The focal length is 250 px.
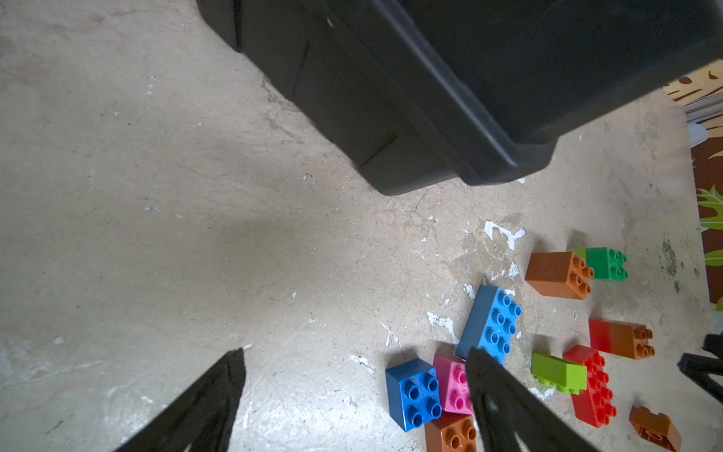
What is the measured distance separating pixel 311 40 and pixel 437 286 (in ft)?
0.612

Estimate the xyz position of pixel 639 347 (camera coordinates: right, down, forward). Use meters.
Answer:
(0.298, 0.125, 0.269)

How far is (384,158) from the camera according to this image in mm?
158

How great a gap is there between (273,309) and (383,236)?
0.094 m

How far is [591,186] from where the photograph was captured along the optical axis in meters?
0.345

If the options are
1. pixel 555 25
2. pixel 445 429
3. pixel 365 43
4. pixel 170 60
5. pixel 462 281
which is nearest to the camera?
pixel 555 25

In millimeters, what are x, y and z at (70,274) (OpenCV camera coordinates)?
(-144, 24, 126)

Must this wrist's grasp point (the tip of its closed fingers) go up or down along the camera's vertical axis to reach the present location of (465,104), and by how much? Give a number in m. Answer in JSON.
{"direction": "up", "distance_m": 0.091}

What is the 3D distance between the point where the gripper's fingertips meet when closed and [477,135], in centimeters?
9.3

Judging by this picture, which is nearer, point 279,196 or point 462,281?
point 279,196

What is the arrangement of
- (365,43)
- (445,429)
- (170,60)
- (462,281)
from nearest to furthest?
(365,43)
(170,60)
(445,429)
(462,281)

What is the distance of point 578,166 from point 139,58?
1.519 feet

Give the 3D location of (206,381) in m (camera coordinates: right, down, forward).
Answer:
(-0.046, 0.045, 0.076)

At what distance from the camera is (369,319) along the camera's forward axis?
18.8cm

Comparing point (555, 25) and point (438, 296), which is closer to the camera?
point (555, 25)

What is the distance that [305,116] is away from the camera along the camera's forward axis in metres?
0.188

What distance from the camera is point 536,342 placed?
261 millimetres

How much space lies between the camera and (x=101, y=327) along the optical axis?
12.8 cm

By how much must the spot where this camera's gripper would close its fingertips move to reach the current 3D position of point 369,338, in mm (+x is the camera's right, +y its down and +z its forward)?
(8, 30, 91)

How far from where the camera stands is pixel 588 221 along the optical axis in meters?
0.330

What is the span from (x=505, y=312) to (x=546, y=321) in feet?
0.307

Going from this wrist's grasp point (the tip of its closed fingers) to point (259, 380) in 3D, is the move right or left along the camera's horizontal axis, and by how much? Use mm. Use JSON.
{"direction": "left", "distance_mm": 61}

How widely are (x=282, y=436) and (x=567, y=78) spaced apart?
212 mm

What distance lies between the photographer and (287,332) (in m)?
0.164

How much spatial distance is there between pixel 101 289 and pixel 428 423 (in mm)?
223

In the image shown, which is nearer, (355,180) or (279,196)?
(279,196)

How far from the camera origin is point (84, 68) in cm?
13.9
